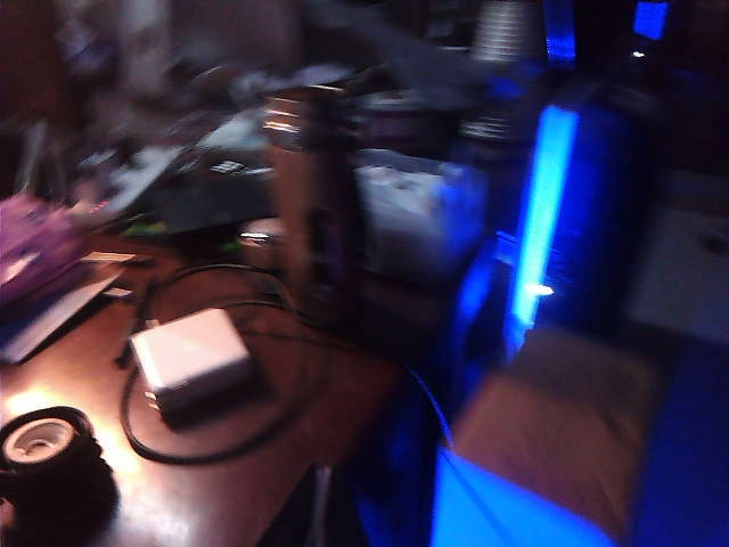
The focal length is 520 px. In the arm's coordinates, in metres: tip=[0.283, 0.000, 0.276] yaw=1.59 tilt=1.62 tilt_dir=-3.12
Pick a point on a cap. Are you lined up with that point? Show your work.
Cap: at (44, 448)
Going straight down, the gripper lands: below the picture
Offset right in the picture ≈ -0.217 m
Offset up in the picture ≈ 0.175 m
Picture right, in the arm's axes = (cos(yaw), sin(yaw)) = (cos(1.59), sin(1.59)) = (-0.019, 1.000)
Picture up, in the arm's axes = (-sin(yaw), cos(yaw)) = (-1.000, -0.019)
Move = offset right × picture right + offset up × picture up = -0.217 × (-0.019, 1.000) + 0.175 × (-1.000, -0.019) = (-0.171, -0.220) m
Target = tip + move = (0.283, 0.000) + (-0.171, -0.220) = (0.112, -0.220) m
Length of the move = √((-0.171)² + (-0.220)²) = 0.279 m
Lined up (within 0.02 m)? 0.279 ≥ 0.02, so no
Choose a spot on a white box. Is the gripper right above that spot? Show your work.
White box: at (190, 359)
Going straight down, the gripper lands: below the picture
Offset right in the picture ≈ -0.152 m
Offset up in the picture ≈ 0.272 m
Picture right, in the arm's axes = (cos(yaw), sin(yaw)) = (cos(1.59), sin(1.59)) = (-0.019, 1.000)
Picture up, in the arm's axes = (-sin(yaw), cos(yaw)) = (-1.000, -0.019)
Move = offset right × picture right + offset up × picture up = -0.152 × (-0.019, 1.000) + 0.272 × (-1.000, -0.019) = (-0.269, -0.157) m
Target = tip + move = (0.283, 0.000) + (-0.269, -0.157) = (0.014, -0.157) m
Length of the move = √((-0.269)² + (-0.157)²) = 0.311 m
Lined up (within 0.02 m)? 0.311 ≥ 0.02, so no
